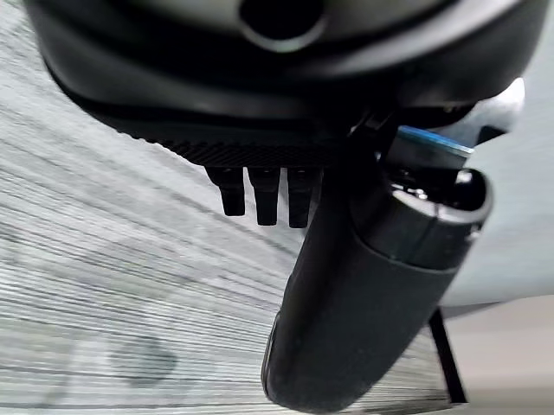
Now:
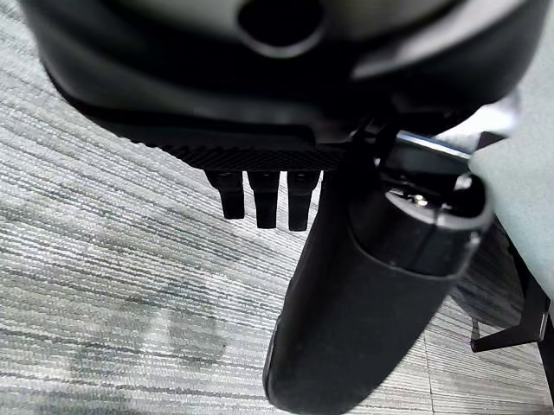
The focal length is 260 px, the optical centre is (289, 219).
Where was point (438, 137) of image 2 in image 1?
moved
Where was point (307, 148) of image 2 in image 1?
on the gripper
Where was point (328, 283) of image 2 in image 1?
on the gripper
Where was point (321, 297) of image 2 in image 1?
on the gripper
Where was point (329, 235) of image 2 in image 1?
on the gripper
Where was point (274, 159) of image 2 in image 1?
on the gripper
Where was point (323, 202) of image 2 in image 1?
on the gripper
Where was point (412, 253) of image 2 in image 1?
on the gripper
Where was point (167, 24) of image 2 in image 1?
on the gripper
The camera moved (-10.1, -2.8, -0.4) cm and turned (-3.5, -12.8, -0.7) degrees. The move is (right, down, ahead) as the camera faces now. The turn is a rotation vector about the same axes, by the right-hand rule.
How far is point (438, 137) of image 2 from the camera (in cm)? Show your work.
Match in image 1: it moved, so can't triangulate
Estimated depth ≈ 5.3 cm
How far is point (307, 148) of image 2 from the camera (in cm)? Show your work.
Match in image 1: it moves with the camera, so can't triangulate
Estimated depth ≈ 6.5 cm
